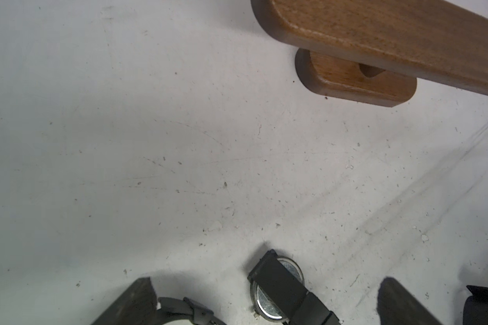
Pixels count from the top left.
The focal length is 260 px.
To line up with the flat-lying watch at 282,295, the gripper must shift right.
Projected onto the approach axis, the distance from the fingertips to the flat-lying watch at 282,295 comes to 4.9 centimetres.
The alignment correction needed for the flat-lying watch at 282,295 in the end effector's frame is 1.4 centimetres right and 7.4 centimetres down.
